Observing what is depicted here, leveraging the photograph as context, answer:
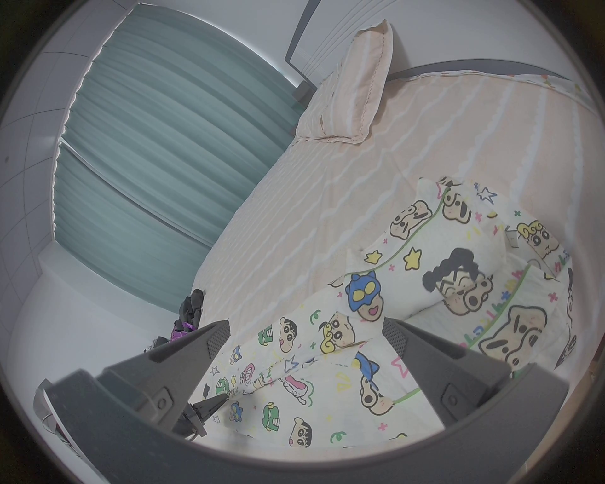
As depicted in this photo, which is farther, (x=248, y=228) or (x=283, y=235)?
(x=248, y=228)

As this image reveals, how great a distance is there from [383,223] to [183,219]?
181.3 cm

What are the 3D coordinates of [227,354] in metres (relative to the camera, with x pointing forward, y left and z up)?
(0.322, 0.179, -0.266)

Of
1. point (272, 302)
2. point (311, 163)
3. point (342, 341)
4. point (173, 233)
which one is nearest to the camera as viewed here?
point (342, 341)

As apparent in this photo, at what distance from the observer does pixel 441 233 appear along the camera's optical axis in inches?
4.56

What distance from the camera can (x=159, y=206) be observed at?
127.7 centimetres

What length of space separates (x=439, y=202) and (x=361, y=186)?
0.16m

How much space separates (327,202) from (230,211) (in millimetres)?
1464

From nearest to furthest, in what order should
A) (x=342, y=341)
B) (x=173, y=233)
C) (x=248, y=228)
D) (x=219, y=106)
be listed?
(x=342, y=341)
(x=248, y=228)
(x=219, y=106)
(x=173, y=233)

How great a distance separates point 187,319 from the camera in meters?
0.63

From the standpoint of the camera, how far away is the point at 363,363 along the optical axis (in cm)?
11.2

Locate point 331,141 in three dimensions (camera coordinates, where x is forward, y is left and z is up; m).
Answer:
(0.488, -0.097, 0.339)

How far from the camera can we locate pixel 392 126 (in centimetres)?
29.1

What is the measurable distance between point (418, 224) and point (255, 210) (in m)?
0.75

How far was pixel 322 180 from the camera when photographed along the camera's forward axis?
1.306ft

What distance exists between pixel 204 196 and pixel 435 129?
1.70 meters

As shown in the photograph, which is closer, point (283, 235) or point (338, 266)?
point (338, 266)

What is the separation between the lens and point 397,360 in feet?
0.32

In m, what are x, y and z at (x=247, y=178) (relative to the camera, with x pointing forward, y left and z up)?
(1.427, 0.509, 0.596)

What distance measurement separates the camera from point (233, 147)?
1.24 meters

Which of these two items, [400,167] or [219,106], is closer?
[400,167]

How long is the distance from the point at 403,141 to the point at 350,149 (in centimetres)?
15.5

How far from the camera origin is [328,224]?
0.964 feet
